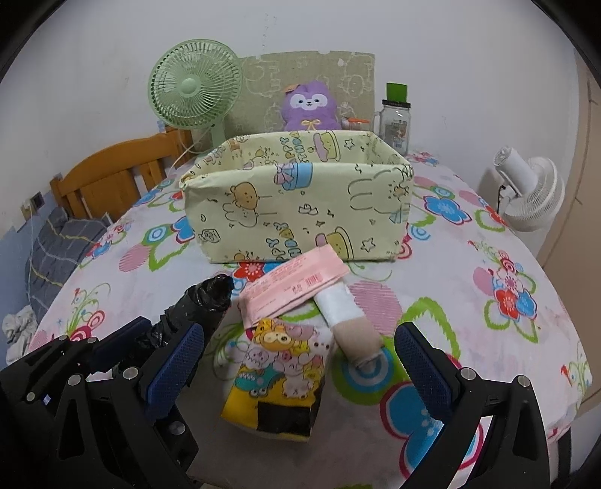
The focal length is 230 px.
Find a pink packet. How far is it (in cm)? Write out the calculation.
Position in the image: (282, 289)
Opposite edges: (241, 312), (339, 257)
Apparent size = √((339 − 241)² + (312 − 257)²) = 112 px
Actual size ≈ 9.2 cm
Distance = focal length × actual size / apparent size = 230 × 9.2 / 112 = 18.9 cm
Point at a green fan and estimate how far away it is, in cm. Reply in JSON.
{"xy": [195, 84], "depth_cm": 32.9}
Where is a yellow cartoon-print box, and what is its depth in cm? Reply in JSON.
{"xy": [276, 196], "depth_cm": 17.2}
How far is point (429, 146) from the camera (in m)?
0.583
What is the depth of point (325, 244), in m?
0.203
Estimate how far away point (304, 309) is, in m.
0.184
